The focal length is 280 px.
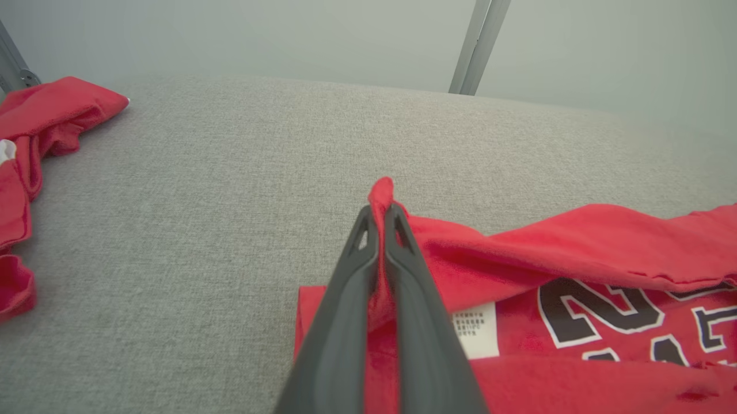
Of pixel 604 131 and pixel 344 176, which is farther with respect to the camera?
pixel 604 131

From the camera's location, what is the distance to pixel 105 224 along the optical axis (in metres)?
0.167

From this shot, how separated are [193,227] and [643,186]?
1.284 feet

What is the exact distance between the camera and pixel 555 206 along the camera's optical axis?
22.3cm

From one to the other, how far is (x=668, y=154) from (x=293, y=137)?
0.452m

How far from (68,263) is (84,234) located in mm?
20

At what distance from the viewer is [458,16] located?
1.918 feet

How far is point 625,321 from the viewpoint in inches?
6.35

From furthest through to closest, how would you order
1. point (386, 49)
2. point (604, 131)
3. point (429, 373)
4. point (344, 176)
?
point (386, 49) > point (604, 131) > point (344, 176) > point (429, 373)

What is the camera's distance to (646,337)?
15.3 cm

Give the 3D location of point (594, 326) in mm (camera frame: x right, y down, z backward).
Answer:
(133, 75, -158)

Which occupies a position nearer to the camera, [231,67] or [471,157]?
[471,157]

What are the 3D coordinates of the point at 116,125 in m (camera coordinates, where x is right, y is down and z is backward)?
(-0.227, -0.066, -0.245)

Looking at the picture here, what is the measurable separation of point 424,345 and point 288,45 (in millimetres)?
672

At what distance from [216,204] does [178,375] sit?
0.330ft

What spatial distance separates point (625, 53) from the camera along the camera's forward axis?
64.9cm

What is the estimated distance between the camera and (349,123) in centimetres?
27.9

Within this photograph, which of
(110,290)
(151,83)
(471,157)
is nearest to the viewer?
(110,290)

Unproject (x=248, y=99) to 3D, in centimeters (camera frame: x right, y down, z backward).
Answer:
(-12.8, -10.7, -30.0)

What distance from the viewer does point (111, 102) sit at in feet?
0.784

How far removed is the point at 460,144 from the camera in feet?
0.901

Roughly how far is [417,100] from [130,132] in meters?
0.302
